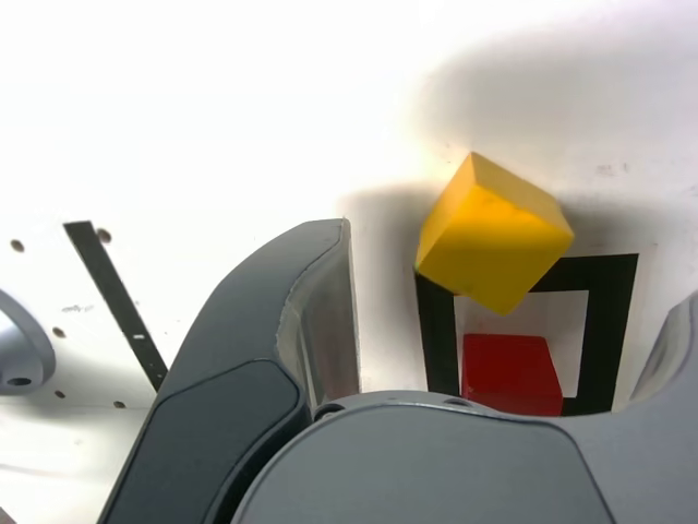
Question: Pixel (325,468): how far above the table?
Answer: It's 5.8 in up.

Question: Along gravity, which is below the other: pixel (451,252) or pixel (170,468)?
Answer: Pixel (451,252) is lower.

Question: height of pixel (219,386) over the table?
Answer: It's 5.3 in up.

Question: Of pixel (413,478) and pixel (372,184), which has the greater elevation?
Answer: Pixel (413,478) is higher.

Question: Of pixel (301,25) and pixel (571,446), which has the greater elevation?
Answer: It's pixel (571,446).

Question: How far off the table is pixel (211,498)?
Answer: It's 6.0 in up.

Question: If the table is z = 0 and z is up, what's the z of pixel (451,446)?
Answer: Its height is 5.6 in.

